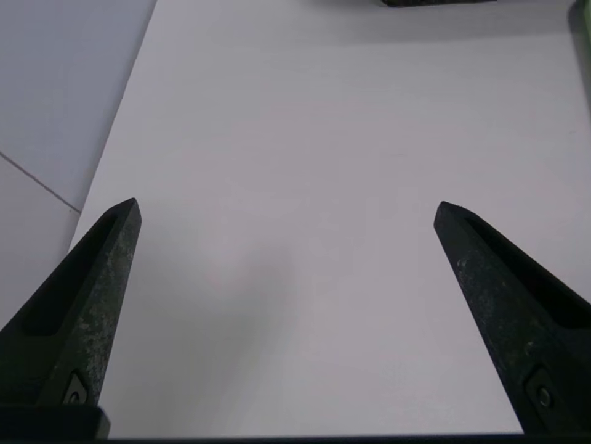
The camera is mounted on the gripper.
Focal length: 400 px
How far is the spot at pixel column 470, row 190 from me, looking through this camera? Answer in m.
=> 0.30 m
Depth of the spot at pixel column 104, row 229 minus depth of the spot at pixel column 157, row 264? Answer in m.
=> -0.21 m
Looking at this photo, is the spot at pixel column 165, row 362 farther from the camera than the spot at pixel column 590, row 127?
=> No
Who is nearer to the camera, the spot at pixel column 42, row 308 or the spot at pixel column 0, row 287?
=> The spot at pixel column 42, row 308
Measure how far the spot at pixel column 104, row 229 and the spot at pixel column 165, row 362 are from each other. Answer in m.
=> 0.20 m
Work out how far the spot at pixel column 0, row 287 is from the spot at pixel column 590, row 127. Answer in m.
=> 0.44 m
